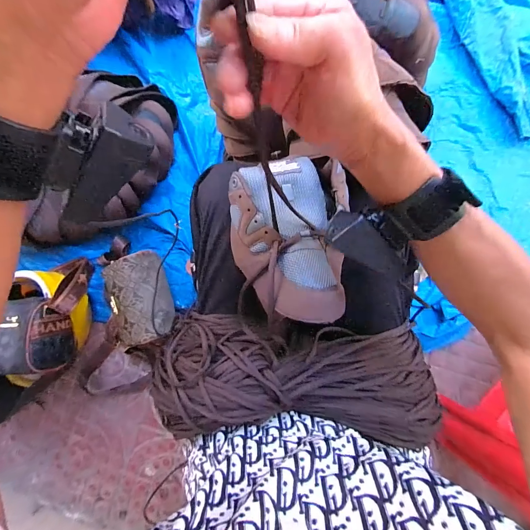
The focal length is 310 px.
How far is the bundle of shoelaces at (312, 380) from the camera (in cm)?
38.4
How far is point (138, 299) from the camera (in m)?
0.702
